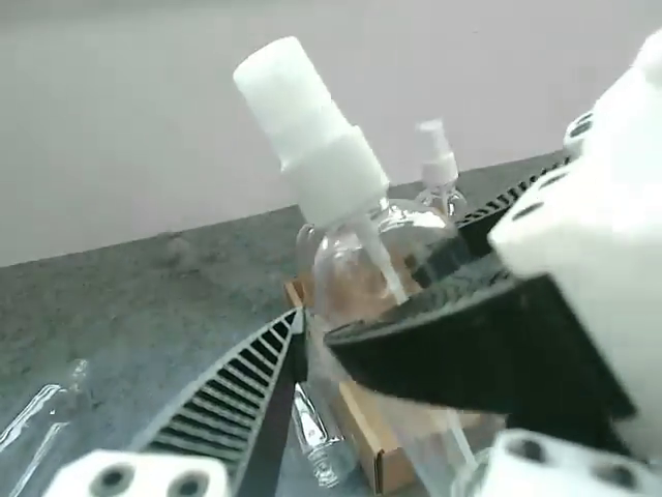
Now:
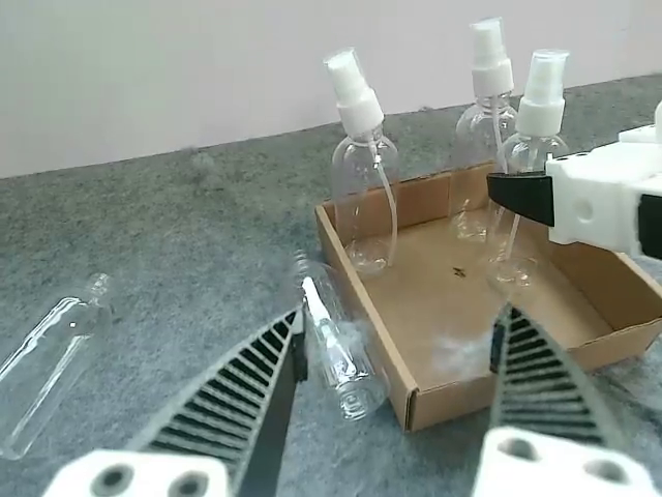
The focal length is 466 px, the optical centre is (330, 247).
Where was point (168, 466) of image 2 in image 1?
on the gripper
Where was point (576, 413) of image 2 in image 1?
on the gripper
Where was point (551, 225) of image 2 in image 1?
moved
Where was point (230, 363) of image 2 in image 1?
on the gripper
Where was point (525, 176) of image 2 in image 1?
moved
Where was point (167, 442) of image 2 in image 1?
on the gripper
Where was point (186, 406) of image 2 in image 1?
on the gripper
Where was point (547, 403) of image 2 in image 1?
on the gripper
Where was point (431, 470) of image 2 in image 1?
out of view
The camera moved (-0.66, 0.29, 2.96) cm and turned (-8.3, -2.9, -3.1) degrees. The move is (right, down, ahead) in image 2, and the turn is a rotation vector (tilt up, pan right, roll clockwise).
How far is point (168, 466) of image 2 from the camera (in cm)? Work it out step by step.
In image 1: it moves with the camera, so can't triangulate
Estimated depth ≈ 7.5 cm
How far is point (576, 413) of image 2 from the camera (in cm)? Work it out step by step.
In image 1: it moves with the camera, so can't triangulate
Estimated depth ≈ 8.5 cm
